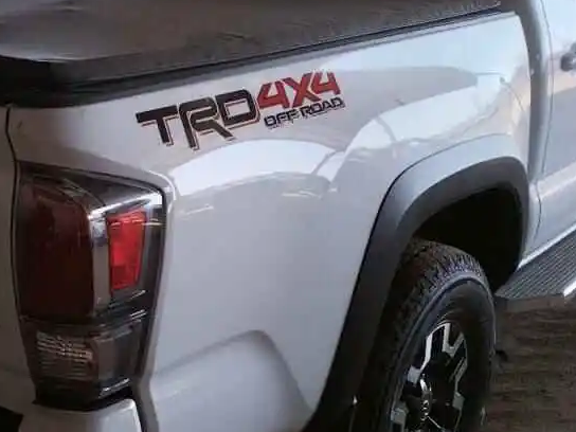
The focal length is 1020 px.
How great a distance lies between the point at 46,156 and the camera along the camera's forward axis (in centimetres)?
155

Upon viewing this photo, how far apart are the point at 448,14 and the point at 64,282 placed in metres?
1.38

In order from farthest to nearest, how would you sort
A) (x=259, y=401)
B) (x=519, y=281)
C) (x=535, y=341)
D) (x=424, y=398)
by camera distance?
(x=535, y=341)
(x=519, y=281)
(x=424, y=398)
(x=259, y=401)

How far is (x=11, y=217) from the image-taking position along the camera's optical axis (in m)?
1.58

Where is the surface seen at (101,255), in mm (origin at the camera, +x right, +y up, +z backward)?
(-292, -62, -1578)

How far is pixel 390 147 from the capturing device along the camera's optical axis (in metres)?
2.24

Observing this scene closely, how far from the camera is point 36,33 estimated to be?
6.71ft

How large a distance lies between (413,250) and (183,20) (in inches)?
31.5

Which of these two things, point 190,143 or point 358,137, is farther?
point 358,137

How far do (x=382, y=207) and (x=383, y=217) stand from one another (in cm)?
2

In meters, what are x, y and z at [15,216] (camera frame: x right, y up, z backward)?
(-0.43, 0.00, -1.58)

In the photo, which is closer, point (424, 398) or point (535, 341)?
point (424, 398)

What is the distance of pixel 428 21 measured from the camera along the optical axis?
247 centimetres

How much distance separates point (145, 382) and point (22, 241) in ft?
1.05

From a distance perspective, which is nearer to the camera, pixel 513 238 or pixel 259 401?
pixel 259 401

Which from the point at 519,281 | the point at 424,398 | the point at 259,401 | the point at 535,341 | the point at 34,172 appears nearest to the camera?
the point at 34,172

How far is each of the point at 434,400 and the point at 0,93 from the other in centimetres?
161

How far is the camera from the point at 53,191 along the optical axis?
1.56 meters

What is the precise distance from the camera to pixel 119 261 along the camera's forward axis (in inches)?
63.3

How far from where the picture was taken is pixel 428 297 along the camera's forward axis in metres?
2.48

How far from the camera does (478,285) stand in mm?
2708

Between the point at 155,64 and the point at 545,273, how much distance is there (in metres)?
2.00

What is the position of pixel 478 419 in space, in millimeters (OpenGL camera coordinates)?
(523, -569, -2925)
